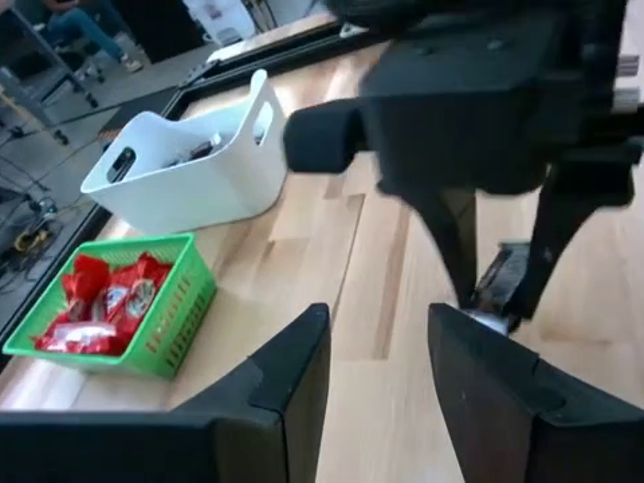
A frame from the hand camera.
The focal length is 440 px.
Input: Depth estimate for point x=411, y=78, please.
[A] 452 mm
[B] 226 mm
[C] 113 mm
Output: C
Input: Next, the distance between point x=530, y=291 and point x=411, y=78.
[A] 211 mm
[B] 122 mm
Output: B
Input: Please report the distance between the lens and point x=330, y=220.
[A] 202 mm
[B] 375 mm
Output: B
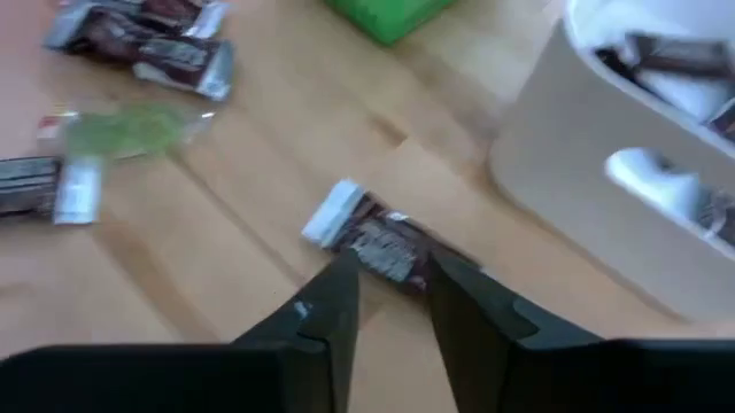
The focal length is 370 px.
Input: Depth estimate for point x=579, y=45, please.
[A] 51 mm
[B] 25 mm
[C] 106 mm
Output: C
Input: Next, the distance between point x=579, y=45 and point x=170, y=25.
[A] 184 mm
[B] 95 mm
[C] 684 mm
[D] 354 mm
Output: A
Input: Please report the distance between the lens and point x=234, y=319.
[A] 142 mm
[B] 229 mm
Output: A
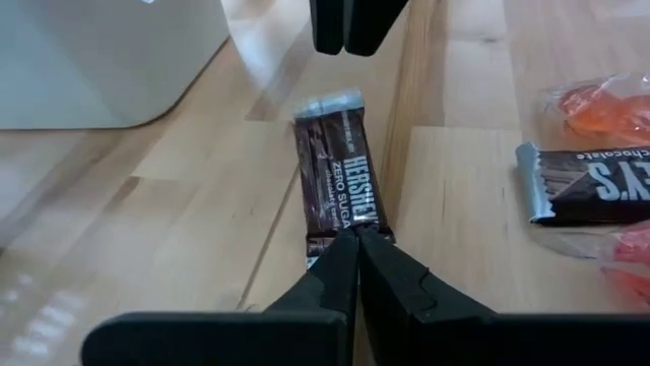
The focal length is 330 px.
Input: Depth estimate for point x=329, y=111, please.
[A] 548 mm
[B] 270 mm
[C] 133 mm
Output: C
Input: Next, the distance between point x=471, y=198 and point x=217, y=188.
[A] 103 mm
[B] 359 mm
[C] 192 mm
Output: A
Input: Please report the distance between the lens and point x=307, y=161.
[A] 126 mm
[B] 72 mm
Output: A
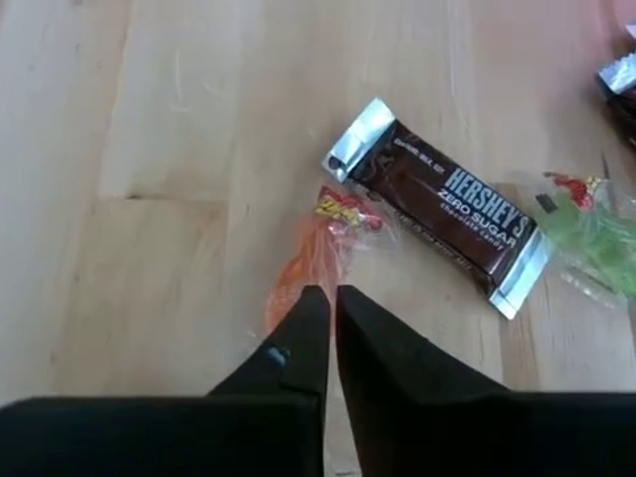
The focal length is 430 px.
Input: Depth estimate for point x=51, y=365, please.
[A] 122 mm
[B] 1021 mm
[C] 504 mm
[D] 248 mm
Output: A
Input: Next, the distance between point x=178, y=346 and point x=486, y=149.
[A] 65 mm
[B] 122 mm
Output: B
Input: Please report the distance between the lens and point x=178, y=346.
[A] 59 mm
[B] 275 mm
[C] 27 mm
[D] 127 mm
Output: D
